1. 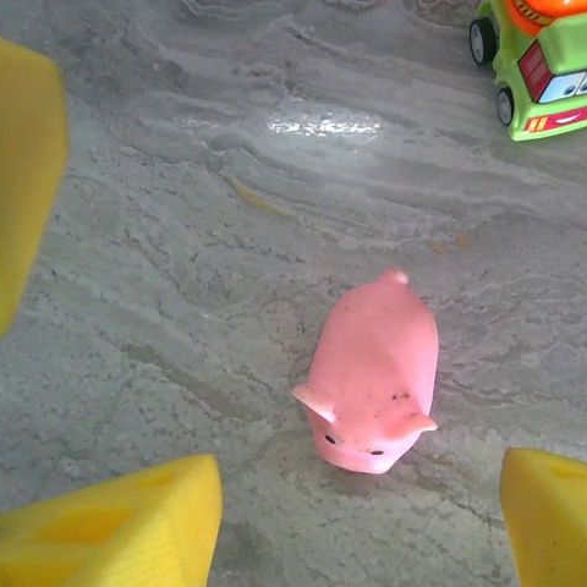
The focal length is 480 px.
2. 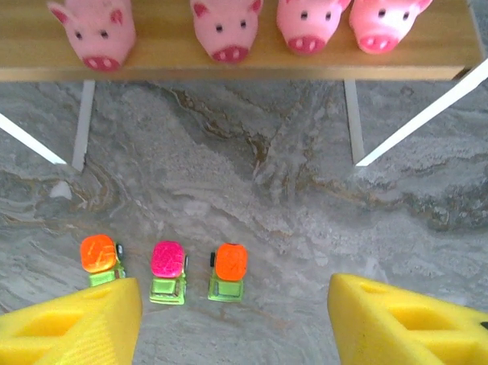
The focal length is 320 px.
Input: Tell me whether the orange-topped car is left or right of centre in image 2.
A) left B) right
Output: A)
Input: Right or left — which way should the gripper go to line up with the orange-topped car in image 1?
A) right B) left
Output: A)
